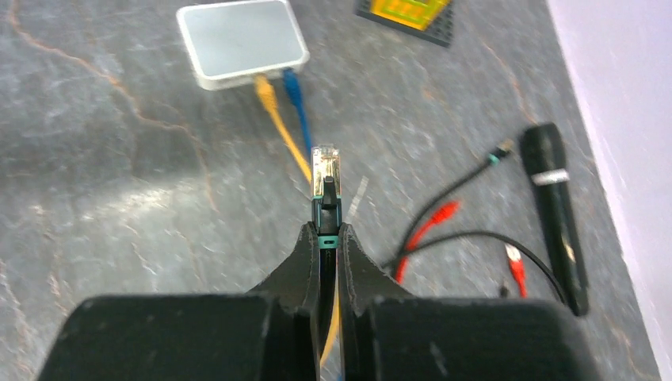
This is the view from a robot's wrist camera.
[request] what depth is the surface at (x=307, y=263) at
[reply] The surface at (x=307, y=263) sits about 10 centimetres away.
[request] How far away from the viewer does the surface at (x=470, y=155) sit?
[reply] Depth: 41 centimetres.
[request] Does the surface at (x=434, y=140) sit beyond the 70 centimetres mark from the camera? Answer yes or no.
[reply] no
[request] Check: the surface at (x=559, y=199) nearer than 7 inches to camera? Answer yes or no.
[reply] no
